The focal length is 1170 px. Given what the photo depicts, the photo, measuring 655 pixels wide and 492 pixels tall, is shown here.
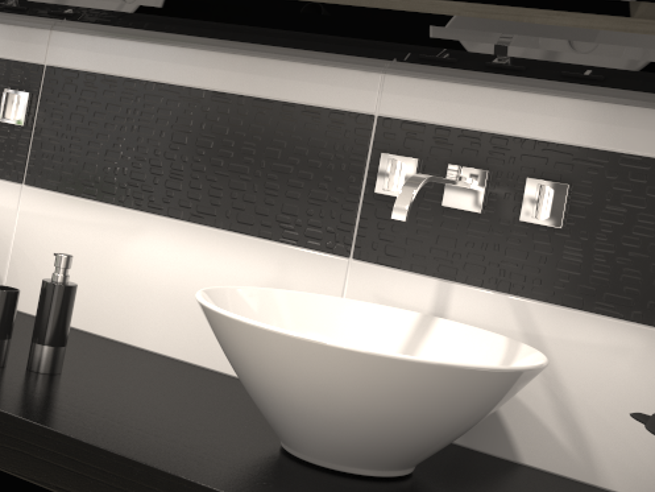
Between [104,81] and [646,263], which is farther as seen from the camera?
[104,81]

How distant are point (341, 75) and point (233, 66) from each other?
255mm

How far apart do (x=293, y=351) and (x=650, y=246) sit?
69 centimetres

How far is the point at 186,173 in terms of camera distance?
2.43 m

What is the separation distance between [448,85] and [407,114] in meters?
0.10

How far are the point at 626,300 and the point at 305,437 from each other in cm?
62

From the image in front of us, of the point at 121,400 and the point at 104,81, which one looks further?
the point at 104,81

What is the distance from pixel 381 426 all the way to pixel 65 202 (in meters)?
1.16

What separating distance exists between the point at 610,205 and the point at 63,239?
3.98ft

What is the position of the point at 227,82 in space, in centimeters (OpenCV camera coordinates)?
(-21, -34, 238)

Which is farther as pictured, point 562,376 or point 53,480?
point 562,376

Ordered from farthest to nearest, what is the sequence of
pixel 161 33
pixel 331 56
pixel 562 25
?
pixel 161 33 > pixel 331 56 > pixel 562 25

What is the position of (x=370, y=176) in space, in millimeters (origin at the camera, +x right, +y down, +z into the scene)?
(83, -133, 2221)

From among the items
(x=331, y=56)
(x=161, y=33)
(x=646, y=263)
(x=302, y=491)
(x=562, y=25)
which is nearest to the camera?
(x=302, y=491)

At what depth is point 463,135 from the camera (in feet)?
7.00

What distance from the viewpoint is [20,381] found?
1975 mm

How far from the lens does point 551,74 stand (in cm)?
192

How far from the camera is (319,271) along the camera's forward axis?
2.27 m

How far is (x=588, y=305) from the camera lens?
6.62 feet

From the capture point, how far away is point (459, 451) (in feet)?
6.80

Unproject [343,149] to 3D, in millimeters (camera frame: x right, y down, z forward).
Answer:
(31, -186, 2252)

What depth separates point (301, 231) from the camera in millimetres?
2292

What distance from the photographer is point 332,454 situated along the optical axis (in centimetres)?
175
